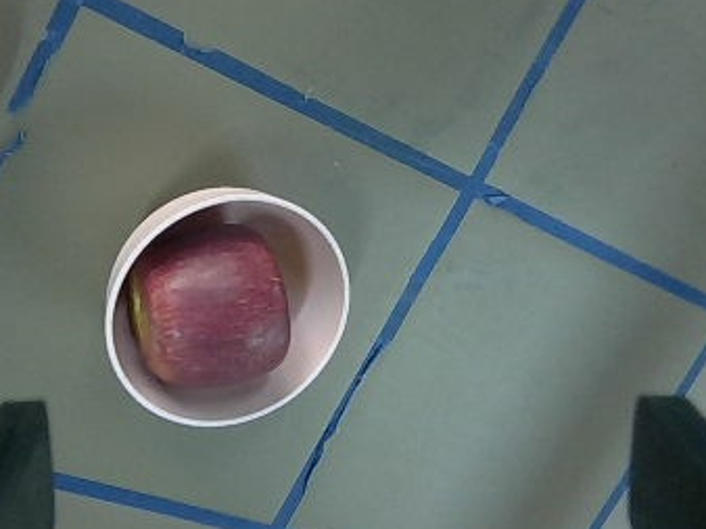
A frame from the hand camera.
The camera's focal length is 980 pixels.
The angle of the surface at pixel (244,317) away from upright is 74°.
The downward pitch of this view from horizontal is 55°.
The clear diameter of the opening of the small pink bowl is 11.0 centimetres.
